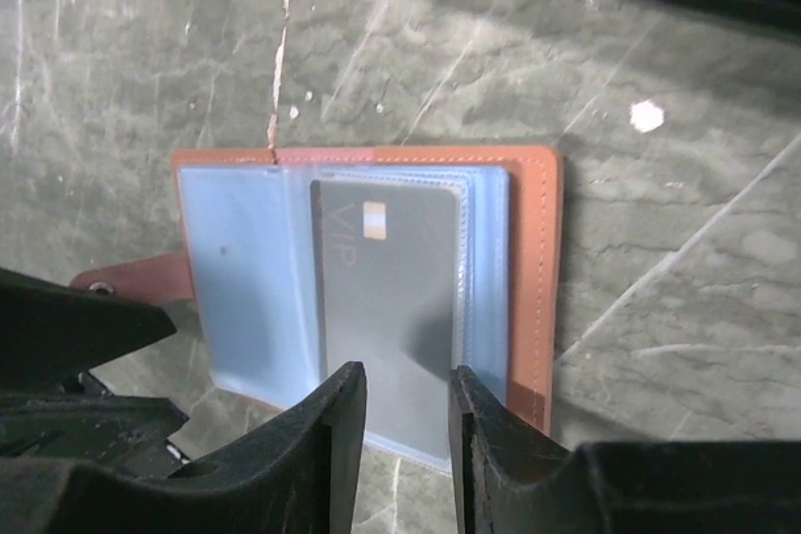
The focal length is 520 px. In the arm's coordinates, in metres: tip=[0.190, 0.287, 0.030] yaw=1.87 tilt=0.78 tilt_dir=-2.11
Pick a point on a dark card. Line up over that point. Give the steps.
Dark card: at (384, 284)
Where the gripper would land: (436, 358)
Offset right in the image: about -0.019 m
Offset up in the image: about 0.020 m
Image right, in the arm's axes = (cos(yaw), sin(yaw)) = (cos(1.87), sin(1.87)) = (-0.295, 0.956)
Image up, in the arm's axes = (-sin(yaw), cos(yaw)) = (-0.956, -0.295)
Move = offset right * image right + offset up * image up = -0.019 * (-0.295, 0.956) + 0.020 * (-0.956, -0.295) = (-0.014, -0.024) m
Goal = tip + move = (0.190, 0.287) + (-0.014, -0.024) = (0.176, 0.263) m
Distance to move = sqrt((-0.014)^2 + (-0.024)^2) = 0.028 m
Lined up before moving (within 0.02 m)? 0.028 >= 0.02, so no
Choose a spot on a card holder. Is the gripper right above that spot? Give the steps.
Card holder: at (532, 264)
Where the gripper would land: (436, 358)
Offset right in the image: about 0.027 m
Offset up in the image: about 0.033 m
Image right, in the arm's axes = (cos(yaw), sin(yaw)) = (cos(1.87), sin(1.87)) = (-0.295, 0.956)
Image up, in the arm's axes = (-sin(yaw), cos(yaw)) = (-0.956, -0.295)
Move = offset right * image right + offset up * image up = 0.027 * (-0.295, 0.956) + 0.033 * (-0.956, -0.295) = (-0.040, 0.016) m
Goal = tip + move = (0.190, 0.287) + (-0.040, 0.016) = (0.150, 0.303) m
Distance to move = sqrt((-0.040)^2 + 0.016^2) = 0.043 m
Lined up (within 0.02 m)? 0.043 >= 0.02, so no
